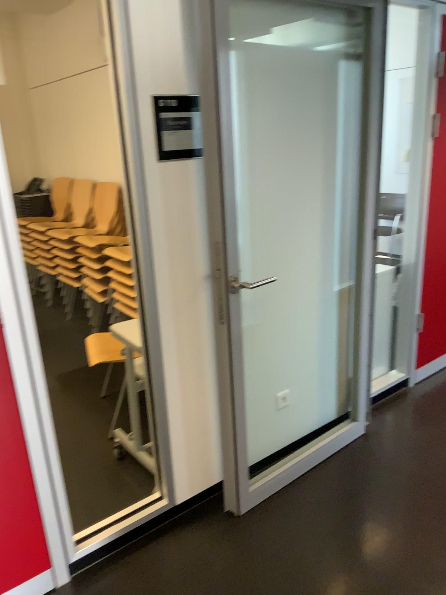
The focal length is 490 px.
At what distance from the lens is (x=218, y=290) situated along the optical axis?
1830 mm

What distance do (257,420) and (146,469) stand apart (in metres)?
0.57

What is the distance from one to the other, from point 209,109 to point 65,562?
1705 mm

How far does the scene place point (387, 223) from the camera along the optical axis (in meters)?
2.86

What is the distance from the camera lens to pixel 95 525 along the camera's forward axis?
1982mm

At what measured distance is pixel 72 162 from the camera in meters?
4.65

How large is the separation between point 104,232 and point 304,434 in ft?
7.59

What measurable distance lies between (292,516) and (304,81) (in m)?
1.85

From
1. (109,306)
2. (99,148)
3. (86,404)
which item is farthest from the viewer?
(99,148)

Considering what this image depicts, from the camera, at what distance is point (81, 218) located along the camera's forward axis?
4410 millimetres

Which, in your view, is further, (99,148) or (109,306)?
(99,148)

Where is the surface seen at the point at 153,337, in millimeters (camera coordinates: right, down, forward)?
(-260, 174, 1870)

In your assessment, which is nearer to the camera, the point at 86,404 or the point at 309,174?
the point at 309,174

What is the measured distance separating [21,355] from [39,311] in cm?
206

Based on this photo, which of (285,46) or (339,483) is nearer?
(285,46)

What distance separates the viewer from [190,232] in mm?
1877

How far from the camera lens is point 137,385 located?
2.17m

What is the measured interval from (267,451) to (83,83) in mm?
3465

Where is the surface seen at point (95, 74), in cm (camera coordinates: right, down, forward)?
(-105, -180, 410)

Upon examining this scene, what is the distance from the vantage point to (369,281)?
7.94 feet

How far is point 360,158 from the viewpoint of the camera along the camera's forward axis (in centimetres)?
223

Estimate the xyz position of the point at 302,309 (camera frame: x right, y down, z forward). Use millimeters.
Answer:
(388, 88, 2396)

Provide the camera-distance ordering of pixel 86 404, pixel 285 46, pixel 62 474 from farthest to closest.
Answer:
pixel 86 404
pixel 62 474
pixel 285 46
